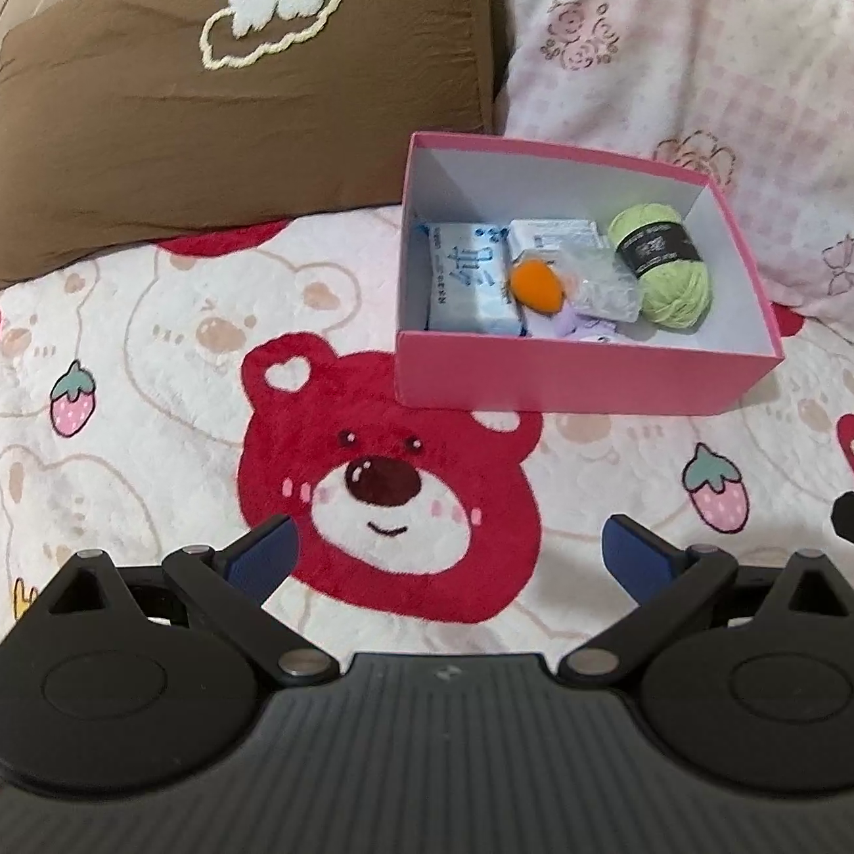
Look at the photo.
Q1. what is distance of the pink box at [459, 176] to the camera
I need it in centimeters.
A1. 40.5 cm

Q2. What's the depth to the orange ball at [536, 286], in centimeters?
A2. 39.5 cm

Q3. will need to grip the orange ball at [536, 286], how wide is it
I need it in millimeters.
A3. 38 mm

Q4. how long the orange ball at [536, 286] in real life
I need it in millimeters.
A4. 54 mm

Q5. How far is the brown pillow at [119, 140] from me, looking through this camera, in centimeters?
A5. 35.4 cm

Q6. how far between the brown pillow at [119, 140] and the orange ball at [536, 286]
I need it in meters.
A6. 0.432 m

